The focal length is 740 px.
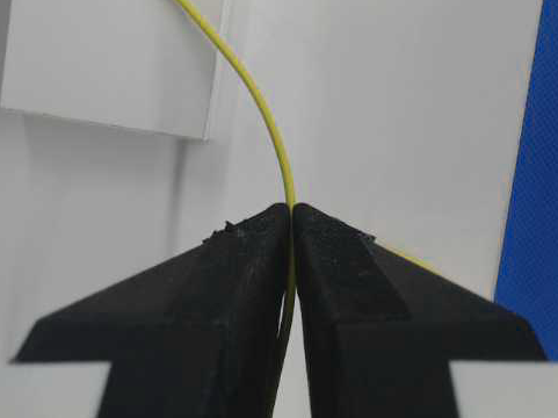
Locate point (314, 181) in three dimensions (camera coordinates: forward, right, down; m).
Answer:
(0.220, 0.011, -0.008)

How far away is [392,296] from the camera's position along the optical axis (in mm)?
91

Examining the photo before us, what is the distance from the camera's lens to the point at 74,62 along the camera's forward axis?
19.5cm

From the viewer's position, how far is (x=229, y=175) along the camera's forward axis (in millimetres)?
216

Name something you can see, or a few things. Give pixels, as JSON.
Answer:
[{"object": "solder", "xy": [260, 96]}]

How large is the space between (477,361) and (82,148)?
164 millimetres

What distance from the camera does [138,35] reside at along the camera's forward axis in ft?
0.638

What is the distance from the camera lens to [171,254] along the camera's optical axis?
0.713ft

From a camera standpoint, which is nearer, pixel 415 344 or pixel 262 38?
pixel 415 344

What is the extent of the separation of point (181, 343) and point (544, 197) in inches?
6.98

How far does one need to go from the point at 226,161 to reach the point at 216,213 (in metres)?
0.015

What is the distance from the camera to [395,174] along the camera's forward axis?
221mm

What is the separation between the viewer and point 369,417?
6.6 centimetres

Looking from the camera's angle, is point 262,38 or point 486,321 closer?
point 486,321

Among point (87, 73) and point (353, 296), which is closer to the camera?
point (353, 296)

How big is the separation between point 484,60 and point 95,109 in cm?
11.4

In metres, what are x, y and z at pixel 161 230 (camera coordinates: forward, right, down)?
(0.216, -0.034, 0.006)

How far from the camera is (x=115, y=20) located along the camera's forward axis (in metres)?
0.194
